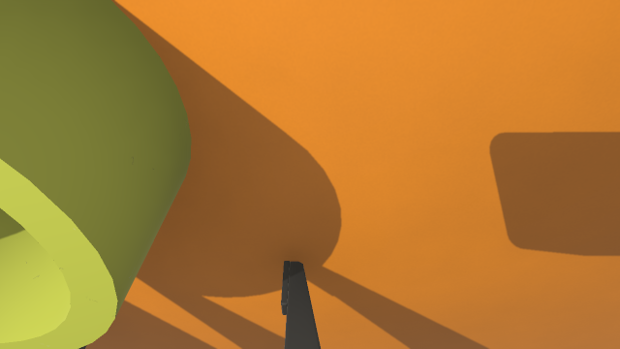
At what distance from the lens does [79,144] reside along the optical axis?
54 mm

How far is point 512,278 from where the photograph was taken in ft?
0.46

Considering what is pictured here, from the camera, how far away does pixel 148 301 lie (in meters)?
0.16

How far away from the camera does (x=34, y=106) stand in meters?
0.05

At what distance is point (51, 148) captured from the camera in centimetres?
4.9

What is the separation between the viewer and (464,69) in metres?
0.08

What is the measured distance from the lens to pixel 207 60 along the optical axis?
0.08 m

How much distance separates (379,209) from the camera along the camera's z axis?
115 mm

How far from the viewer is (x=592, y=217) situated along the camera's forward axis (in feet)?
0.38
